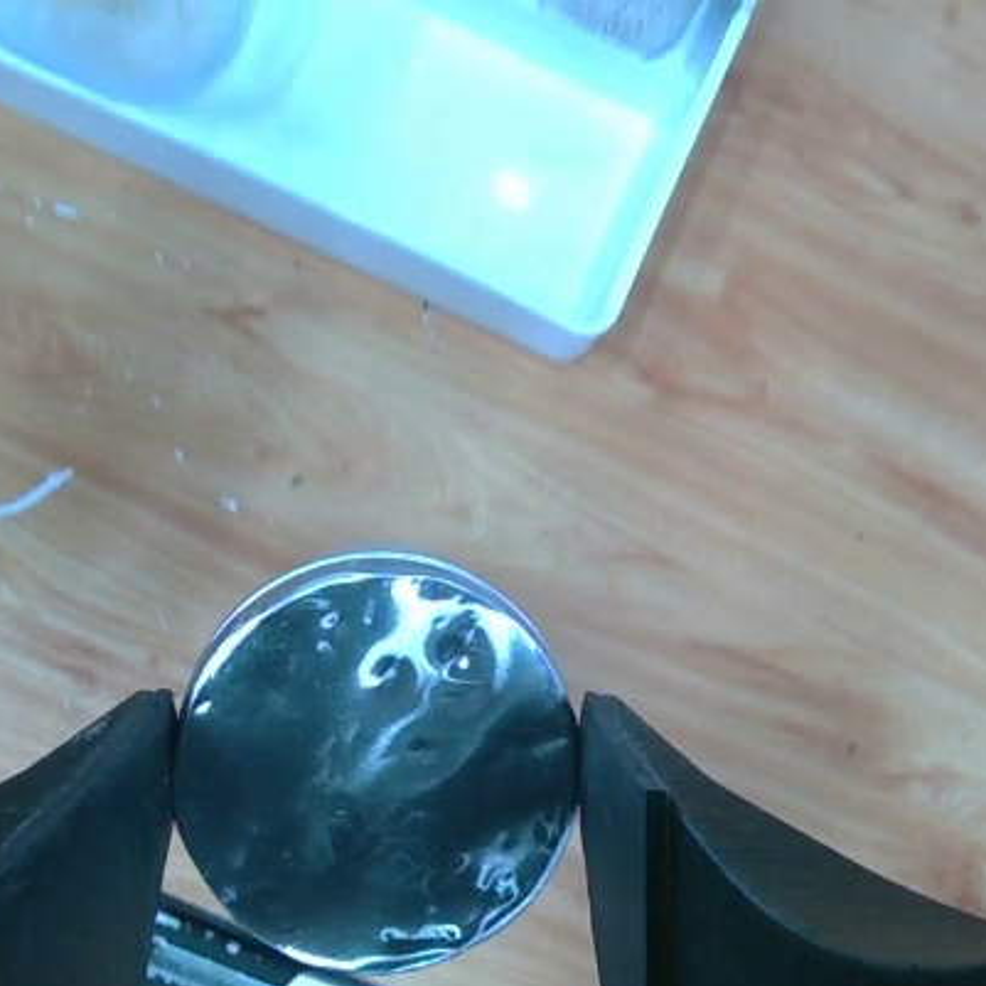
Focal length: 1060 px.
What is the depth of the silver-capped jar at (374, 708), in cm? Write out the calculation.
Physical span ≈ 5.7 cm
Edges: (374, 554), (374, 970)
Apparent span = 970 - 554 = 416 px
Distance from the camera = focal length * physical span / apparent span = 1060 * 5.7 / 416 = 14.5 cm
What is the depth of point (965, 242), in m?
0.421
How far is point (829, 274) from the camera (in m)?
0.415
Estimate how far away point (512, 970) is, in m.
0.389
